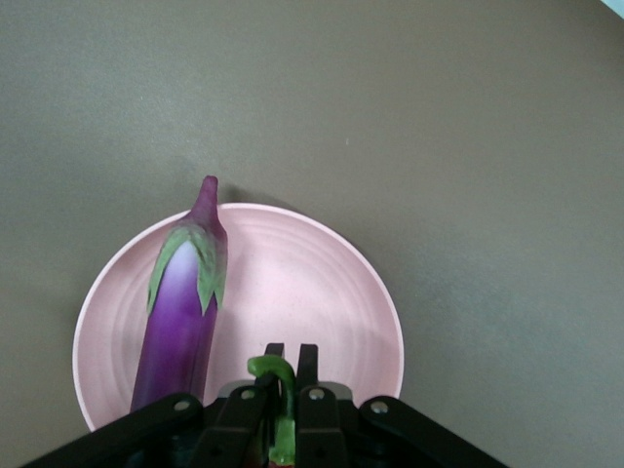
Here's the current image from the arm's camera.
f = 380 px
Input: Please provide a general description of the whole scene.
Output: A pink round plate rests on a plain grey surface, and a purple eggplant with a green cap lies across its left side. The black jaws of a gripper enter from the bottom edge, with a green, curved object between them.
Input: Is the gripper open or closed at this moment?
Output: The gripper is nearly closed, with a green, curved object between its jaws.
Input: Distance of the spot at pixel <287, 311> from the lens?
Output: I'd estimate 25.0 centimetres.
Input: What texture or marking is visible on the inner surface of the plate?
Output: The inner surface of the plate shows faint concentric rings.
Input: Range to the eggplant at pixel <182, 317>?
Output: Approximately 18.9 centimetres.
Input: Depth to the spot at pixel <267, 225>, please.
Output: Approximately 23.5 centimetres.
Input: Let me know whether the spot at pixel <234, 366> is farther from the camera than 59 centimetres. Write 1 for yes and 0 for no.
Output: 0
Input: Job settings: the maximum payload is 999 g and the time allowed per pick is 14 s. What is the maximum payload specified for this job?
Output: The maximum payload specified for this job is 999 g.
